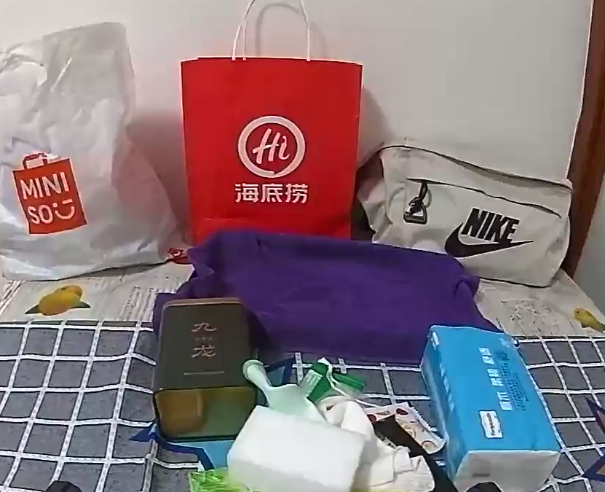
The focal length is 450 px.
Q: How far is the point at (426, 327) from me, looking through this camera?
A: It's 49.3 centimetres away.
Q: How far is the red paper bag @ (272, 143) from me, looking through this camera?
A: It's 57.8 centimetres away.
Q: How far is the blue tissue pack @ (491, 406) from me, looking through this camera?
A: It's 31.4 centimetres away.
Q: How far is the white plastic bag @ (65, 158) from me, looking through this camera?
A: It's 45.9 centimetres away.
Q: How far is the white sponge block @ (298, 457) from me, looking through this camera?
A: It's 25.4 centimetres away.
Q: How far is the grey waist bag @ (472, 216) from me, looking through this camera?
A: It's 61.0 centimetres away.
